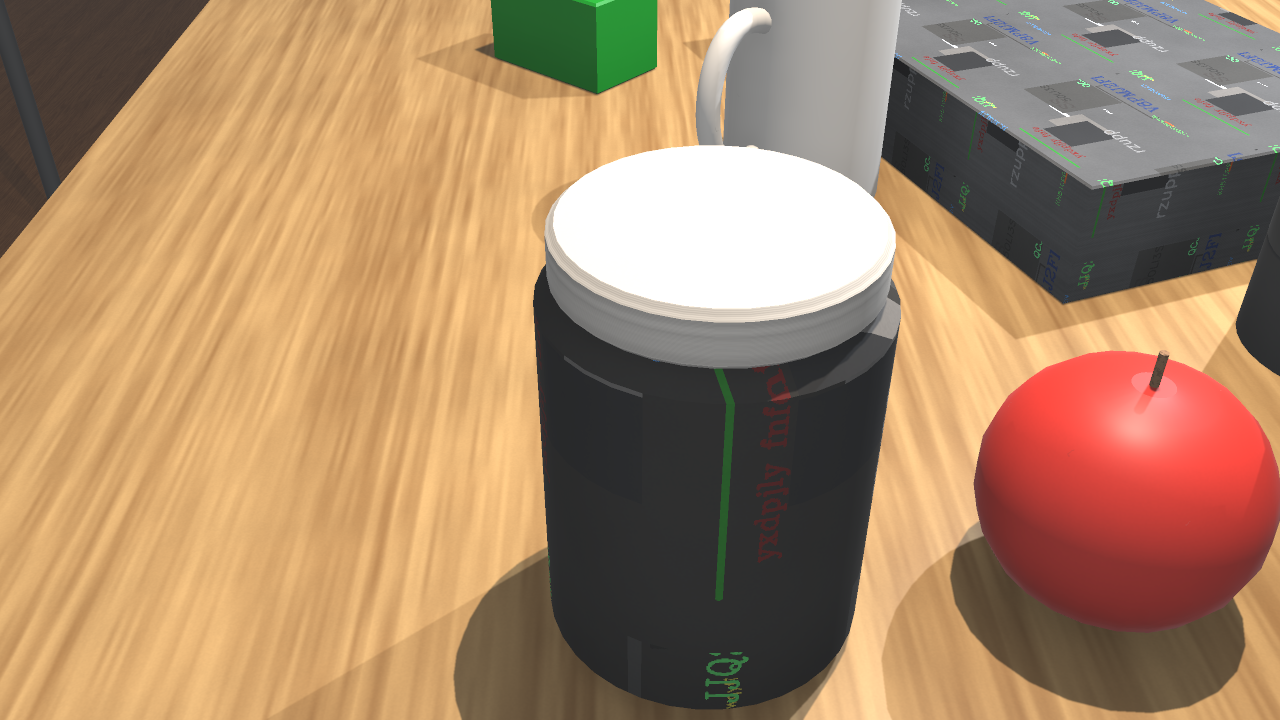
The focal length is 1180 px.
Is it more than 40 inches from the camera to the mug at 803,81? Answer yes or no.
no
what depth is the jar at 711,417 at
9.7 inches
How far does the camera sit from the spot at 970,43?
21.9 inches
